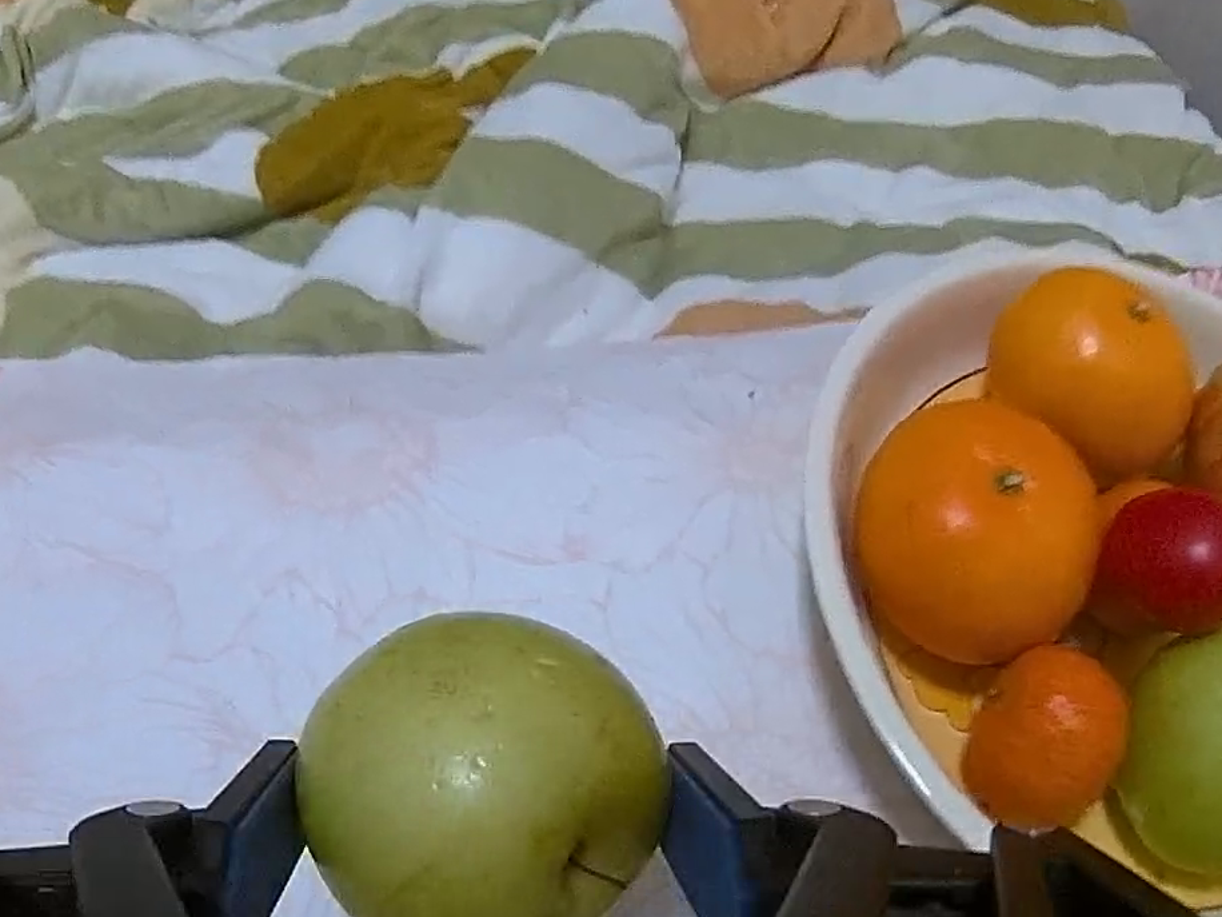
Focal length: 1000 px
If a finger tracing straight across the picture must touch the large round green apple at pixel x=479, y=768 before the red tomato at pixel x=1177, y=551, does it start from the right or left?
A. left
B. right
A
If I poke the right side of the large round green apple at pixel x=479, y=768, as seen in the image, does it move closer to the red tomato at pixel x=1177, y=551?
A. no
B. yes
A
